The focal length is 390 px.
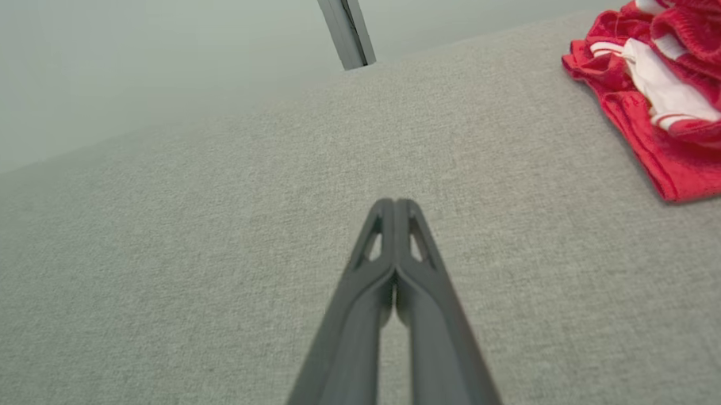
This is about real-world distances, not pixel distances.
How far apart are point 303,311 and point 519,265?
107 millimetres

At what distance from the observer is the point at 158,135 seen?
441mm

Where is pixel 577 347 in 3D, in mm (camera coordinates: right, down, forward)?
(85, 57, 145)

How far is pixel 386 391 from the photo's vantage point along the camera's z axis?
160mm

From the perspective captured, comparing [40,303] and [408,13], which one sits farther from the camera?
[408,13]

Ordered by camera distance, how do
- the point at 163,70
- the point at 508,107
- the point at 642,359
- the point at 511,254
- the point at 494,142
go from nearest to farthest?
the point at 642,359 < the point at 511,254 < the point at 494,142 < the point at 508,107 < the point at 163,70

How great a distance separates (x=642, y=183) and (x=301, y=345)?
18.7 cm

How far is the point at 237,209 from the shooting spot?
27.4cm

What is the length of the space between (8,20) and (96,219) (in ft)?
2.131

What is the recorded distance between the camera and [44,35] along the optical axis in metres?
0.719

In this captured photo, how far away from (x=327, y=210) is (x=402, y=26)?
516 millimetres

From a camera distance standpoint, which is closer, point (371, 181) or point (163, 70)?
point (371, 181)

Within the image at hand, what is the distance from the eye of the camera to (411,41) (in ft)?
2.176

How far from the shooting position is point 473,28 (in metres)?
0.634

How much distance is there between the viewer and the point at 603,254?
0.165m

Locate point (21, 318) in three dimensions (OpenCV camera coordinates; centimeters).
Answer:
(-22.4, 7.7, 27.2)

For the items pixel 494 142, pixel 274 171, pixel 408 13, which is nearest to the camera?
pixel 494 142

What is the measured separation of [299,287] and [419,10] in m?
0.568

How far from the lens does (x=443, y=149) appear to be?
0.818 ft

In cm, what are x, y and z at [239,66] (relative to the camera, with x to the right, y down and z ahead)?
(-22.0, -25.2, 72.5)

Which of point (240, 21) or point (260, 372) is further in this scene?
point (240, 21)

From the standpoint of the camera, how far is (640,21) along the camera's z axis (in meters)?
0.243

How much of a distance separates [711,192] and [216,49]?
0.737m
